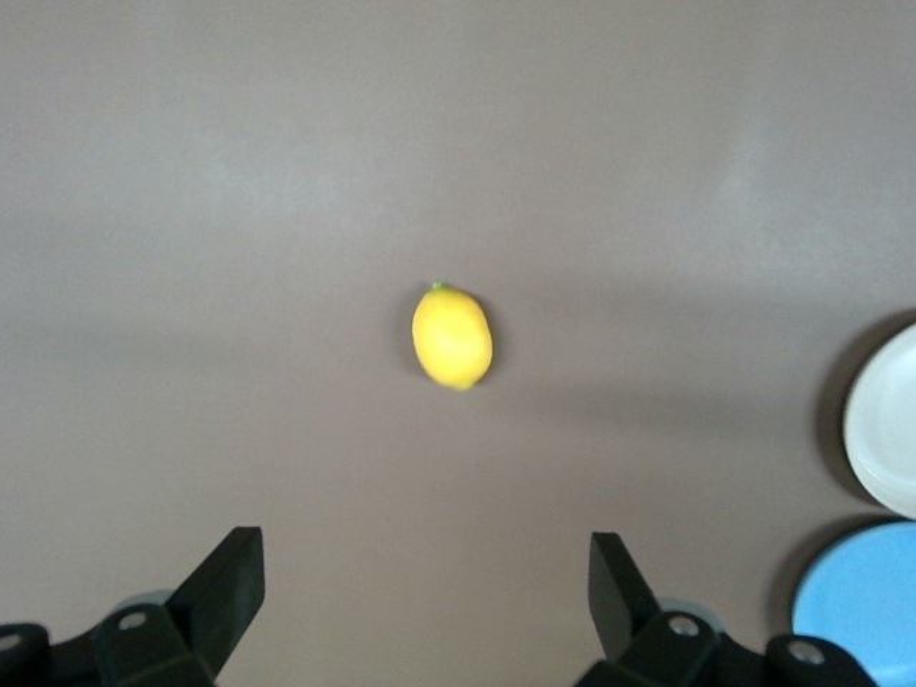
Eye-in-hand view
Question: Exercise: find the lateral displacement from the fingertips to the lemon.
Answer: right: 0.2 cm

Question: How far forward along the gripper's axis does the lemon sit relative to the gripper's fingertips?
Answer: 30.5 cm

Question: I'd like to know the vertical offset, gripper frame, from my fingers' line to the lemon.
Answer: up: 4.1 cm

